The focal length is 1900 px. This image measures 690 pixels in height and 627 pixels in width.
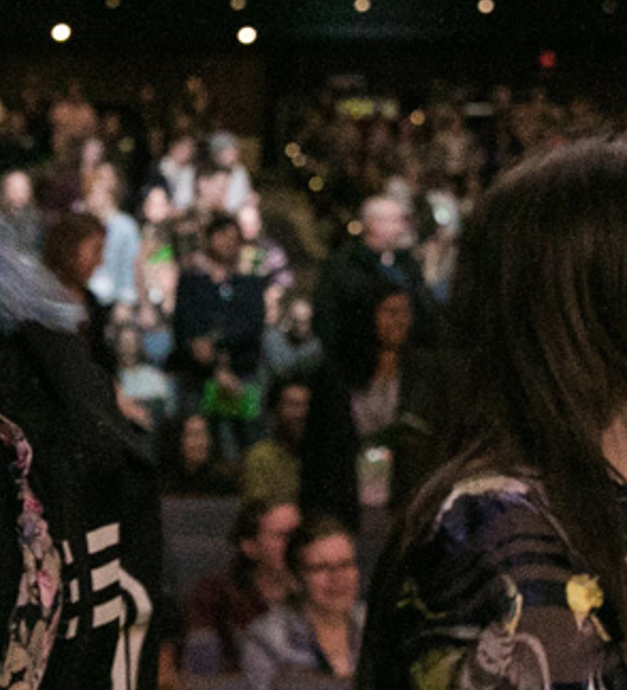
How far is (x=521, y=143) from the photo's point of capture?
1372 centimetres

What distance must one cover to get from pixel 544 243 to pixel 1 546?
1.64 feet

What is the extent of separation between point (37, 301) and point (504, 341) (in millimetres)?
422

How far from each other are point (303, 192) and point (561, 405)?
43.2 feet

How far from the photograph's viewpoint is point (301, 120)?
636 inches

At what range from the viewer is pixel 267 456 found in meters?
5.76

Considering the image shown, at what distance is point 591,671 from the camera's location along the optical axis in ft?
4.61

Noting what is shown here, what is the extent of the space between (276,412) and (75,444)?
5066 millimetres

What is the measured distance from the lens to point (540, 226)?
1566 millimetres

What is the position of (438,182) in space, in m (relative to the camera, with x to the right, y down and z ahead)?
(0.80, -1.05, 12.21)

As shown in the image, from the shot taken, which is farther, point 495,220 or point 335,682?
point 335,682

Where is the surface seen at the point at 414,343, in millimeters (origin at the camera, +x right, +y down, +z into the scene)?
(342, -5, 6462)

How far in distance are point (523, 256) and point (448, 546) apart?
0.26m

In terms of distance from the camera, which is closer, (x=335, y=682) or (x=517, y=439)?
(x=517, y=439)

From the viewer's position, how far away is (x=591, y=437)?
4.97ft

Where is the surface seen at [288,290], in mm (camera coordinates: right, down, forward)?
(-104, -231, 8076)

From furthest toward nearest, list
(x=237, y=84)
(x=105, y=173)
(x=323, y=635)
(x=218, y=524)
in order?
(x=237, y=84)
(x=105, y=173)
(x=218, y=524)
(x=323, y=635)

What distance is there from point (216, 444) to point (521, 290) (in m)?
5.54

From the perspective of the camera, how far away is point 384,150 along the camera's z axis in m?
12.5

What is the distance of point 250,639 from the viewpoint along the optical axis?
13.5 feet

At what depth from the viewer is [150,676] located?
5.39 feet

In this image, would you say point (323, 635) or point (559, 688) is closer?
point (559, 688)

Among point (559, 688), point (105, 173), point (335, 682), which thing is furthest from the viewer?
point (105, 173)
